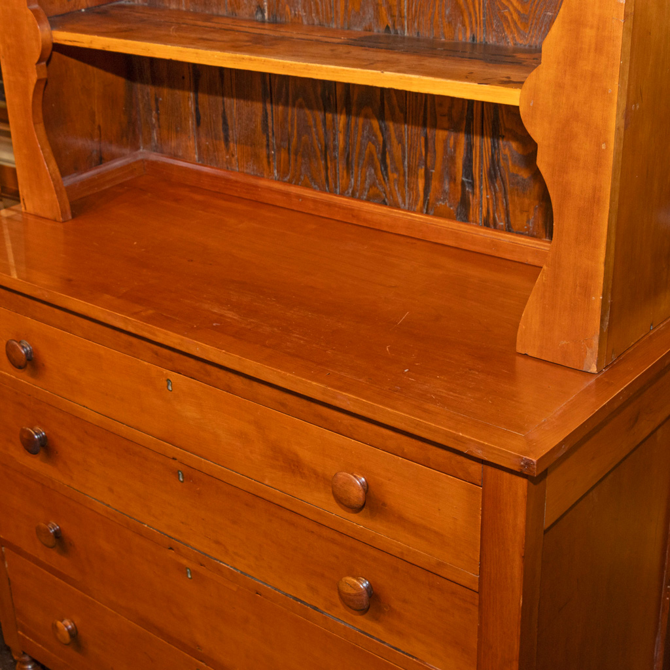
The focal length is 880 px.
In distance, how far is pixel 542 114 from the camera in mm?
1105

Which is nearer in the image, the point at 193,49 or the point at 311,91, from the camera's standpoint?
the point at 193,49

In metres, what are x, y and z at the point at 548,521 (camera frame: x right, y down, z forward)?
(0.28, 0.24, 1.15)

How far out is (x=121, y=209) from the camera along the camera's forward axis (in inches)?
72.0

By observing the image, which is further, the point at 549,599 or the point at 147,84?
the point at 147,84

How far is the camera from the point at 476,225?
1588 mm

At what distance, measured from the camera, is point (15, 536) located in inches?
75.9

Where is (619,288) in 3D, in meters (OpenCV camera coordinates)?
(0.38, -0.06, 1.17)

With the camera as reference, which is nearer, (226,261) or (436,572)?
(436,572)

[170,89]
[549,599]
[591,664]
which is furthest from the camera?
[170,89]

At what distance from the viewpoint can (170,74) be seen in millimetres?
1917

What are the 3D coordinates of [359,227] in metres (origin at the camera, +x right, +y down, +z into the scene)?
(0.05, -0.21, 1.72)

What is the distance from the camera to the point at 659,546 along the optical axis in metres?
1.58

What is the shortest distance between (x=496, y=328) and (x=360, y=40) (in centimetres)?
54

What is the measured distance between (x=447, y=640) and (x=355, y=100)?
3.20ft

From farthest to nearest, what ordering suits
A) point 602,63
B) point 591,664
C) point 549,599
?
point 591,664 > point 549,599 > point 602,63

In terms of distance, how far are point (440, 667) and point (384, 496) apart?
0.28m

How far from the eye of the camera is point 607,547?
1.38 m

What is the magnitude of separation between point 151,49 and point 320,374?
2.18 feet

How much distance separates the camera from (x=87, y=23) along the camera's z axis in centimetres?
167

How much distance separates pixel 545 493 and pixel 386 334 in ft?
1.14

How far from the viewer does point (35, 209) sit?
70.8 inches

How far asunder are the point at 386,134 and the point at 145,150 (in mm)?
656
